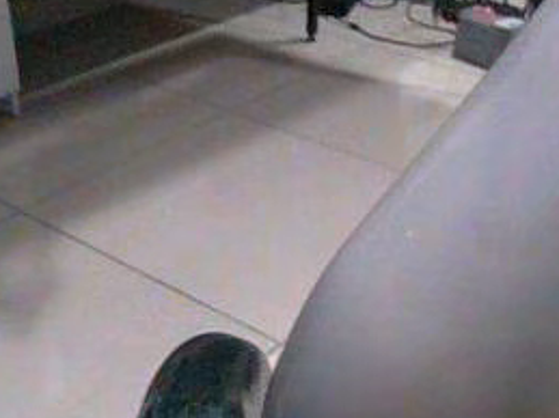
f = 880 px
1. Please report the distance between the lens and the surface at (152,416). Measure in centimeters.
7.1 cm
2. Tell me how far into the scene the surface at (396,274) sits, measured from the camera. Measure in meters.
0.057 m
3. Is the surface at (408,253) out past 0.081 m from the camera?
no
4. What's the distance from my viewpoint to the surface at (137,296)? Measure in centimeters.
113.1 cm
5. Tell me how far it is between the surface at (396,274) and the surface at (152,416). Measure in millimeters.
26 mm
